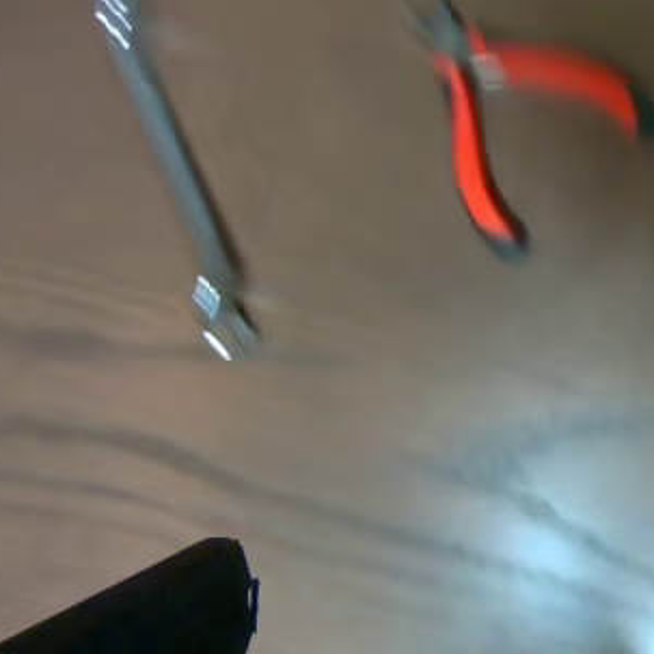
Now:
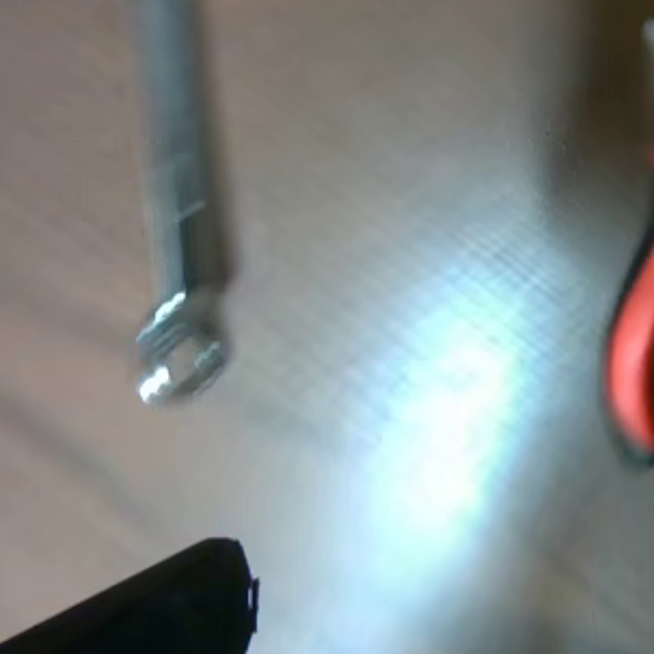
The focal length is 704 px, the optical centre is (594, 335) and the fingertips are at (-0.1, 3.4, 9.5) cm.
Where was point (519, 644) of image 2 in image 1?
[516, 453]
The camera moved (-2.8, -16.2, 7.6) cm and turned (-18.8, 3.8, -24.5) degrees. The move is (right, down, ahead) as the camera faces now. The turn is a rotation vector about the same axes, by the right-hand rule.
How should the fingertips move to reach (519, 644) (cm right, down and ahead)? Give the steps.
Match in image 1: (516, 453)
Lens distortion: small
Without the rotation = (516, 453) rotated by (18.8, -3.8, 24.5) degrees = (475, 173)
Shift in y = 173 - 644 = -471 px
Pixels from centre = 173 - 335 = -162 px
Depth = (focal length * move down - pixels from centre * move ahead) / shift = (704 * (-16.2) - (-162) * 7.6) / (-471) = (-11404.8 - (-1231.2)) / (-471) = -10173.6 / (-471) = 21.6 cm
Right of the camera = (x - centre x) * depth / focal length = (519 - 594) * 21.6 / 704 = -2.3 cm
Down from the camera = (y - centre y) * depth / focal length = (644 - 335) * 21.6 / 704 = 9.5 cm
From the fingertips = (right, down, depth) - fingertips = (-2.3, 9.5, 21.6) - (-0.1, 3.4, 9.5) = (-2.2, 6.1, 12.1) cm
Between the fingers? no
